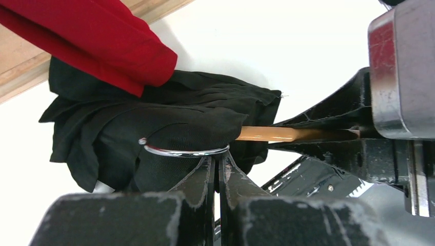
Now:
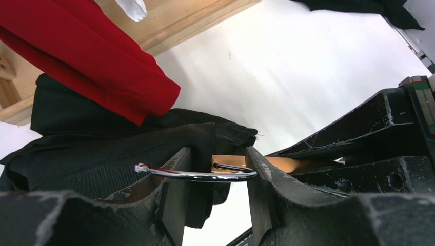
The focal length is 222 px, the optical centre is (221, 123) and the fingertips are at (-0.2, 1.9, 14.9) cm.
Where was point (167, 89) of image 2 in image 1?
[165, 58]
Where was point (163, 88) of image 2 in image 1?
[160, 57]
